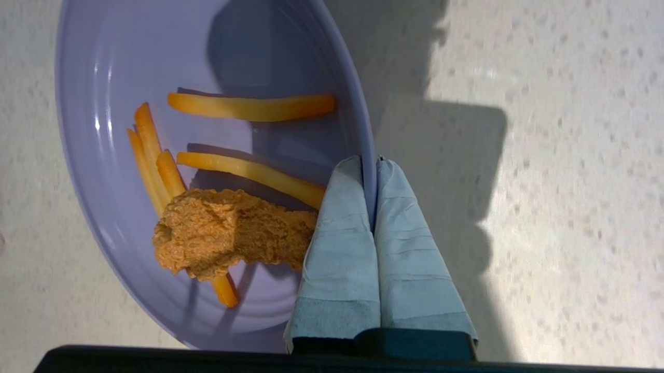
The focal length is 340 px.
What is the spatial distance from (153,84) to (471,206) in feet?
0.617

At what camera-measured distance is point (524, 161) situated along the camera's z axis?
169 mm

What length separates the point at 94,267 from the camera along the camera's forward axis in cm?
24.9

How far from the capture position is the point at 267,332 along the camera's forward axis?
17.9 cm

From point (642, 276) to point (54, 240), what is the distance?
38.1cm

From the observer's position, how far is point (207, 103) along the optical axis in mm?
175

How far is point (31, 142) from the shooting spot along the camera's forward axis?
22.8 centimetres

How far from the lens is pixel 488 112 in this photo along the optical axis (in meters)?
0.164

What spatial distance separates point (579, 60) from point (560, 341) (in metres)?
0.153

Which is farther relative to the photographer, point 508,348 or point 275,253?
point 508,348

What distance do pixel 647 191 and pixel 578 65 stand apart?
2.82 inches

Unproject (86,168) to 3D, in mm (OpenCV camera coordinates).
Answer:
(-141, -11, 190)

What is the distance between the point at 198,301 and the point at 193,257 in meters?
0.051

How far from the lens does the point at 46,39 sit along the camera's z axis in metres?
0.201

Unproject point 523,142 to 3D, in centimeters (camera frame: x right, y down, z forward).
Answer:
(9.5, -2.3, 16.6)

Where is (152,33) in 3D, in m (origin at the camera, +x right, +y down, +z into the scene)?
(-0.096, -0.082, 0.177)

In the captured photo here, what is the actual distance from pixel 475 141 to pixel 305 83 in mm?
90

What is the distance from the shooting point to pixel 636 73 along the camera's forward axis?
14.8 cm

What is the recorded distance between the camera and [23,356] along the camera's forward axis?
0.301m
